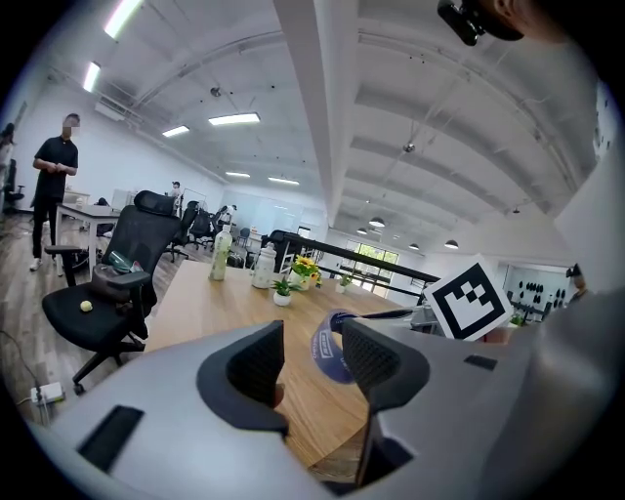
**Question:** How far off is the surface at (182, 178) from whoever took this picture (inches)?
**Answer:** The surface at (182, 178) sits about 148.9 inches away.

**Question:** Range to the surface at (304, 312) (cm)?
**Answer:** About 50.6 centimetres from the camera.

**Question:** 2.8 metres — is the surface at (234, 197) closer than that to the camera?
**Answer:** nope

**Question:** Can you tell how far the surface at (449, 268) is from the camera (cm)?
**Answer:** Estimated at 464.9 centimetres.

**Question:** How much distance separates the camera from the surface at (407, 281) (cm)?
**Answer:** The depth is 638.6 centimetres.

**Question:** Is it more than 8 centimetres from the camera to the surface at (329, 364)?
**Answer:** yep

